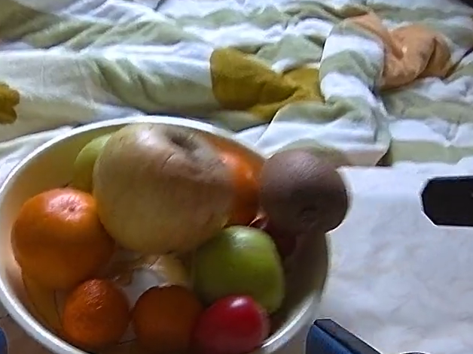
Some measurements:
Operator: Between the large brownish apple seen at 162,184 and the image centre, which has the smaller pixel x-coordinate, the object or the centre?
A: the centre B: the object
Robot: B
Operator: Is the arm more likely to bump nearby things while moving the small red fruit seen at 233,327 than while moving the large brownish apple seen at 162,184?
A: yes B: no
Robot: B
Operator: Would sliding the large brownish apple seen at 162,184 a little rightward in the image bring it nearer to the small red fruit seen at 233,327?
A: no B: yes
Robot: B
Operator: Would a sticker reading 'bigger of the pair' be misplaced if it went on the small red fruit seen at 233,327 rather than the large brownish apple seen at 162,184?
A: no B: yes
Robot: B
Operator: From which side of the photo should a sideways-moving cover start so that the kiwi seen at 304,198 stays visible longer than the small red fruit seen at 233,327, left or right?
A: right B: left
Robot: B
